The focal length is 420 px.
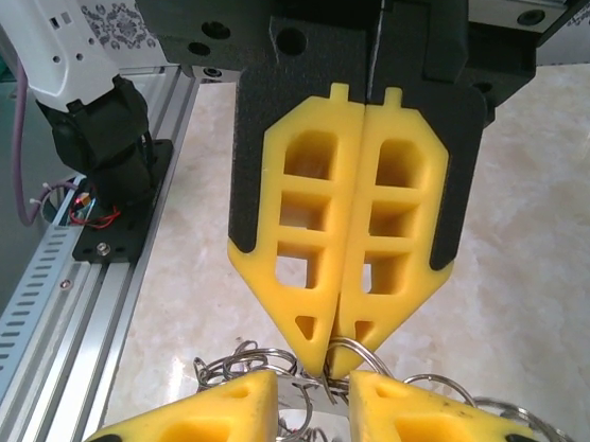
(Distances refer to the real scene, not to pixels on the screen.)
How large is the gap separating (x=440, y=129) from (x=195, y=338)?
1.103ft

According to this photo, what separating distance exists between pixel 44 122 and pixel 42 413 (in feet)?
1.502

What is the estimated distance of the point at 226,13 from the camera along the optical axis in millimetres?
95

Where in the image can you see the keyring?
(362,349)

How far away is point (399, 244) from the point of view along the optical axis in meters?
0.094

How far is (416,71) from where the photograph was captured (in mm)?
87

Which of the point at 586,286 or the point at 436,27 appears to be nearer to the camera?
the point at 436,27

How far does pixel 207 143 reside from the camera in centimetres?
57.2

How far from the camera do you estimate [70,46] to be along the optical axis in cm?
35.7

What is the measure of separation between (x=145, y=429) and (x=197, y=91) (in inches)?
25.93

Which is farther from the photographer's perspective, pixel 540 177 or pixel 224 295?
pixel 540 177

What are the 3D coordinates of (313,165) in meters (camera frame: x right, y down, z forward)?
(0.005, -0.013, 0.102)

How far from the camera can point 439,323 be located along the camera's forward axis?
14.45 inches

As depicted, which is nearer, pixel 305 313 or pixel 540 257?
pixel 305 313

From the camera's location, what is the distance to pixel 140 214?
18.81 inches

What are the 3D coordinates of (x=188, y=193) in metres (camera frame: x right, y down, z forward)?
(-0.127, -0.033, 0.507)

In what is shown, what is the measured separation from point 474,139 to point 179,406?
80 millimetres

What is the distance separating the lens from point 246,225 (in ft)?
0.297
